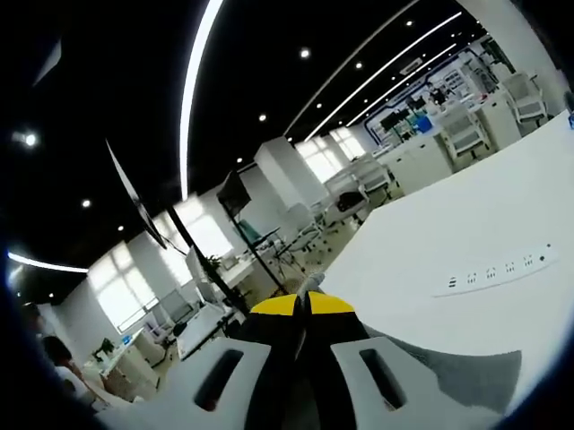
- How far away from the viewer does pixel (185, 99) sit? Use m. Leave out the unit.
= 1.58
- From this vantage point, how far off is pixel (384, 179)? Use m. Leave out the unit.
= 2.49
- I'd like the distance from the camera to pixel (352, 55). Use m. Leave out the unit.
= 2.66
